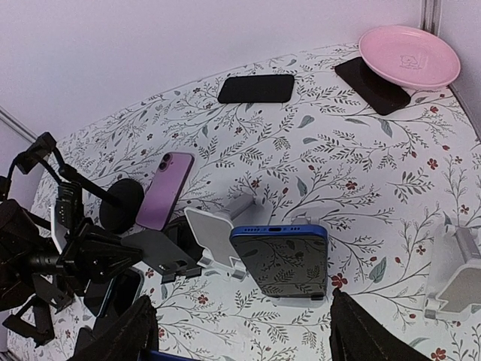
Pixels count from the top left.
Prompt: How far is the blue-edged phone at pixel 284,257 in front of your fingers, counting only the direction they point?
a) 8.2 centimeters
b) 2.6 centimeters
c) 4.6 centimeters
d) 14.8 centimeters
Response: a

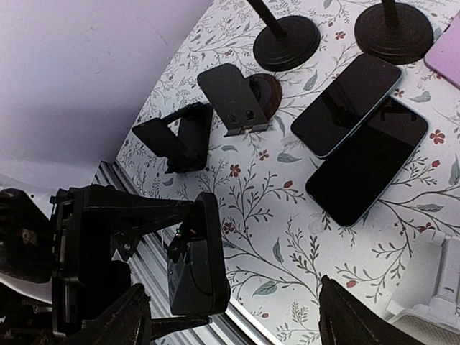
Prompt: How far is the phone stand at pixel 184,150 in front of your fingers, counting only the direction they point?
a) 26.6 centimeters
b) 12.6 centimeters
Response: a

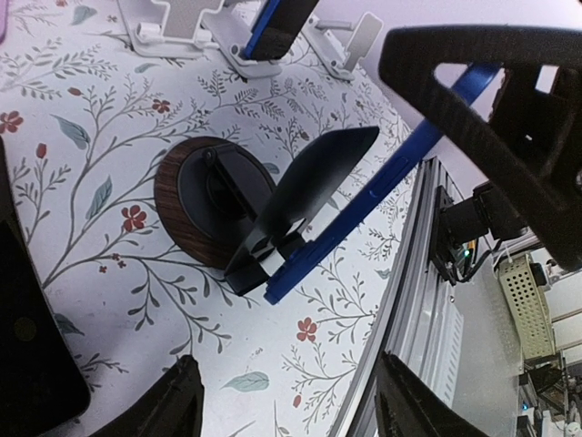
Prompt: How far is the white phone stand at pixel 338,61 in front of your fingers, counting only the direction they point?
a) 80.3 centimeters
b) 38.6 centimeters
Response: b

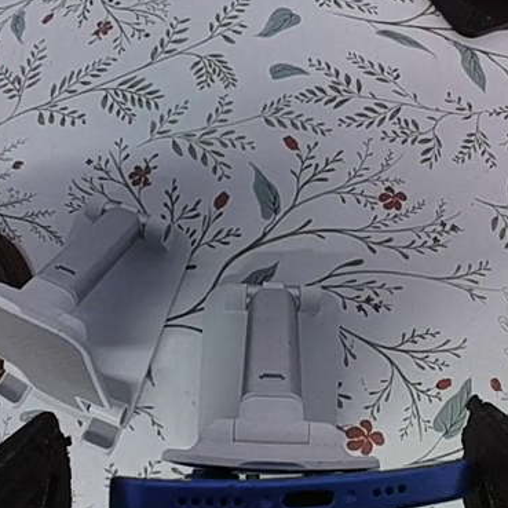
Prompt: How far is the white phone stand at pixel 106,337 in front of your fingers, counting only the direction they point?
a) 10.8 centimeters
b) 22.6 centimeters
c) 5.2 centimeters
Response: a

